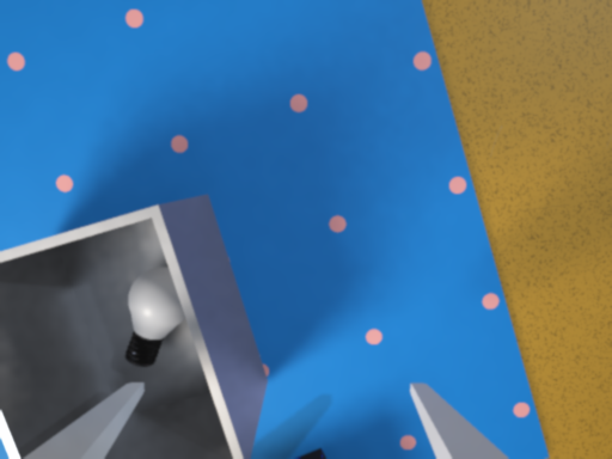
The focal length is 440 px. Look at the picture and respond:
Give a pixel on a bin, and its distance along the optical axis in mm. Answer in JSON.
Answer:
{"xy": [92, 329], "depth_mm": 211}

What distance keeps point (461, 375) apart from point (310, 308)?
0.267 ft

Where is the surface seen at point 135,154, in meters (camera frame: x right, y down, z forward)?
(-0.079, -0.035, 0.203)

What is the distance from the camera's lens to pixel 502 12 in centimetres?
19.3

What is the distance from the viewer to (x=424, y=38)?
0.634 feet

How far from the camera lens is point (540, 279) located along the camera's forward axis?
208 millimetres

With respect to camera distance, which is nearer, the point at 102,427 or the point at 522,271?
the point at 102,427

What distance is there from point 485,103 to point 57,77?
7.68 inches

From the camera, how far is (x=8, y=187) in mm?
206

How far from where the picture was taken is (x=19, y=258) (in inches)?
7.08

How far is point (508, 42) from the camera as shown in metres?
0.194

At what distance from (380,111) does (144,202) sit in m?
0.118

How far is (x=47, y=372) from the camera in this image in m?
0.177

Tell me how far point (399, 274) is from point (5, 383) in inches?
6.45

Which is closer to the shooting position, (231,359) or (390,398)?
(231,359)

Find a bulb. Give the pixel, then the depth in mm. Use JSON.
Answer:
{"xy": [152, 314], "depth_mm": 181}

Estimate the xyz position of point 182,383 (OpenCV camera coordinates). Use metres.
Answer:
(-0.061, 0.075, 0.214)

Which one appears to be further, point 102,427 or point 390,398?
point 390,398

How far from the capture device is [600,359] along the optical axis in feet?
0.699
